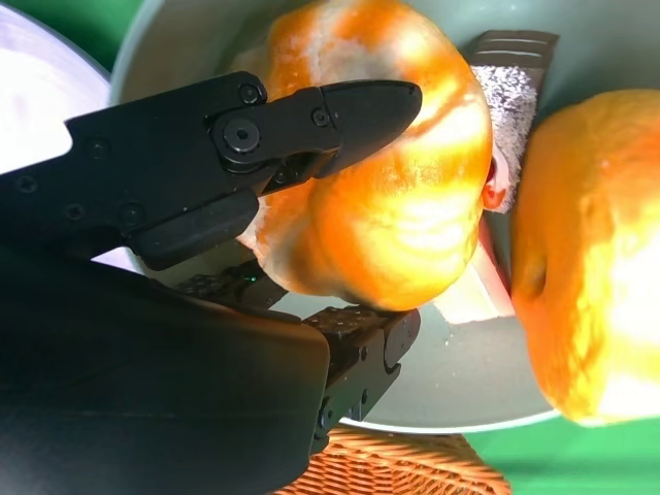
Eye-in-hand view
Q1. For this image, determine the depth of the bread roll at 397,175. Give it in centimeters. Number only.
A1. 10.6

Q2. Which one is less deep in the scene, pixel 502,453 or pixel 166,217?
A2. pixel 166,217

Q3. Checking: how far is pixel 578,203 from the bread roll at 397,175 in centimeters? Number only.
A3. 5.0

Q4. Is pixel 578,203 nearer to the camera than pixel 523,116, or the other way round?
A4. pixel 578,203

Q5. Looking at this photo, what's the depth of pixel 462,307 in centimeters? Number only.
A5. 18.7

Q6. How far away from the viewer does pixel 463,48 sit in centimeters? Number only.
A6. 16.0

